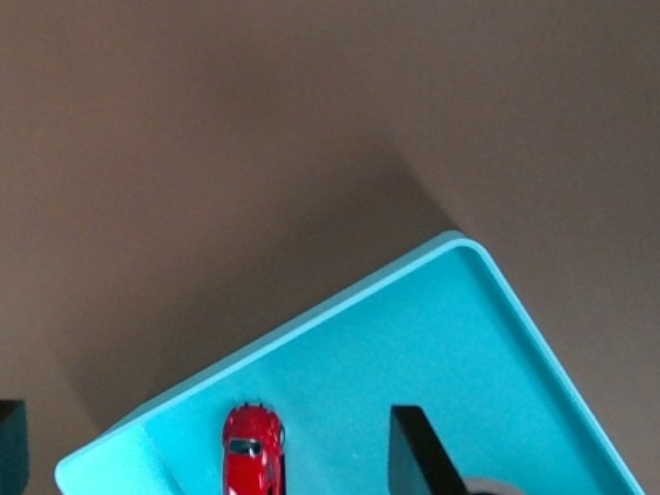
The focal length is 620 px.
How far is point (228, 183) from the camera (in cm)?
39.0
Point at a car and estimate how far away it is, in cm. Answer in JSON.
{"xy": [252, 434], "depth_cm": 38.7}
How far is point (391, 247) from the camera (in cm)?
37.3
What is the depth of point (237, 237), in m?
0.40
